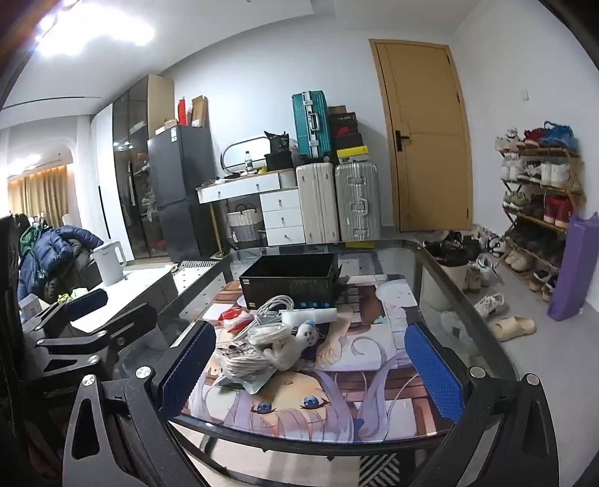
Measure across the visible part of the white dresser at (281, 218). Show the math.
Physical size ≈ 34.5 cm
Edges: (263, 221), (301, 215)
Size in the image = √((301 − 263)² + (221 − 215)²) = 38 px
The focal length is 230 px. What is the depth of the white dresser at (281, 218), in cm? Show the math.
Distance = focal length × physical size / size in the image = 230 × 34.5 / 38 = 208.8 cm
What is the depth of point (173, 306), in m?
0.504
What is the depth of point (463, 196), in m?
2.016
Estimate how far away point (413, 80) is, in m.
1.634
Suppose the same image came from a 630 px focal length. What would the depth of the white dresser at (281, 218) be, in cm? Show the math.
Distance = focal length × physical size / size in the image = 630 × 34.5 / 38 = 572.0 cm
